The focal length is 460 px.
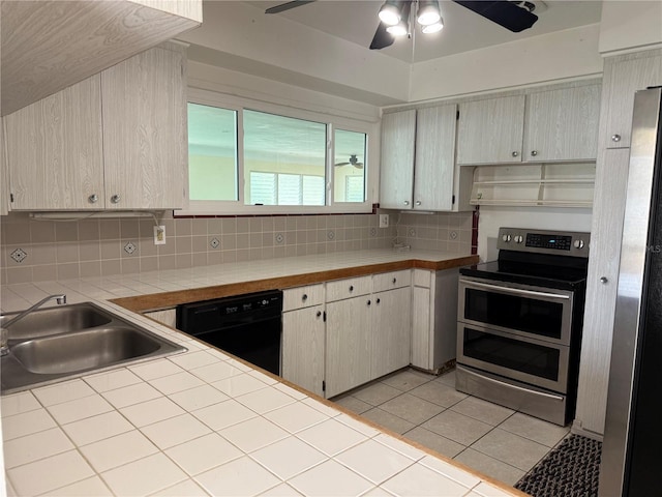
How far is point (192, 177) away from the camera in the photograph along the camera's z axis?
9.65 feet

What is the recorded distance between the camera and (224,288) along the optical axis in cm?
235

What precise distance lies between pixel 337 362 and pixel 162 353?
1842 mm

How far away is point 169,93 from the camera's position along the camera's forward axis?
2396 millimetres

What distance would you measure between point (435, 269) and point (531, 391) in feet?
3.35

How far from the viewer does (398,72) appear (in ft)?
12.3

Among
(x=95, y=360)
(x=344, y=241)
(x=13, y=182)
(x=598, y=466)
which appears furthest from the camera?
(x=344, y=241)

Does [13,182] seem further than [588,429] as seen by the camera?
No

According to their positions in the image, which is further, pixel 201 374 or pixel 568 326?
pixel 568 326

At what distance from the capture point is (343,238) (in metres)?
3.89

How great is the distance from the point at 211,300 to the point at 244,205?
1044 millimetres

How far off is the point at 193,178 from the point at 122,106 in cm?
76

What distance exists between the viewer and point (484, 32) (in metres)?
3.10

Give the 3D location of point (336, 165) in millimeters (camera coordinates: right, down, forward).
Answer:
(48, -705, 3875)

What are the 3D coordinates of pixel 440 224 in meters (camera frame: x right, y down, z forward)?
(0.96, -0.21, 4.04)

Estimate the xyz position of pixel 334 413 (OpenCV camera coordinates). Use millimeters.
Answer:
(8, 363, 1007)

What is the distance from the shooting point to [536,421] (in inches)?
114

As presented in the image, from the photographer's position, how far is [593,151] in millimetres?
2941

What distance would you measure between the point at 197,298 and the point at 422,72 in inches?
105

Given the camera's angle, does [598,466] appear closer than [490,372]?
Yes

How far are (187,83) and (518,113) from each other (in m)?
2.26

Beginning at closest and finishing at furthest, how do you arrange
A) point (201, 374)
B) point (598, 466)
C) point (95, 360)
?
1. point (201, 374)
2. point (95, 360)
3. point (598, 466)

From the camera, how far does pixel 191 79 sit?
9.20ft
